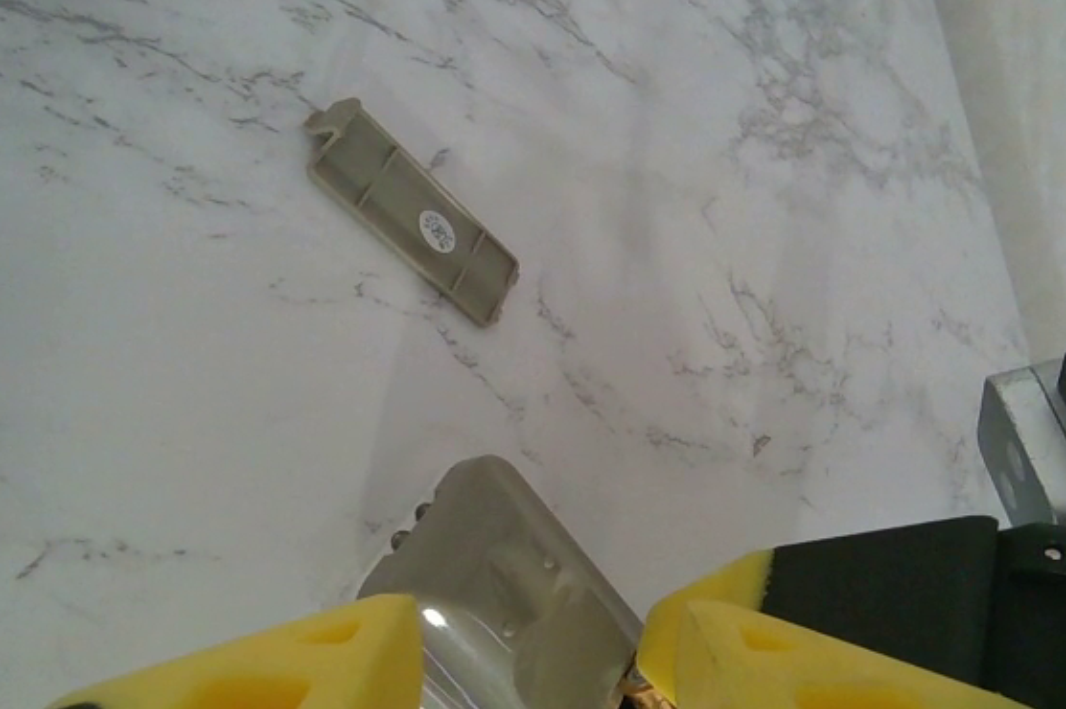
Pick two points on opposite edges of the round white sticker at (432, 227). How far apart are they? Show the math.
Actual span ≈ 1.1 cm
Edge pixels: (419, 214), (453, 248)
Span in the image = √((453 - 419)² + (248 - 214)²) = 48 px
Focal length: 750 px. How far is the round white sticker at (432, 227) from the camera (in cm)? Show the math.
Depth = focal length · actual span / span in the image = 750 · 1.1 / 48 = 17.2 cm
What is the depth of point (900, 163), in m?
0.445
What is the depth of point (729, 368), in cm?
26.2
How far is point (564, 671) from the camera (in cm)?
15.1
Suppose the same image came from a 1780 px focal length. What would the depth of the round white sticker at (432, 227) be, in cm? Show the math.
Depth = focal length · actual span / span in the image = 1780 · 1.1 / 48 = 40.8 cm
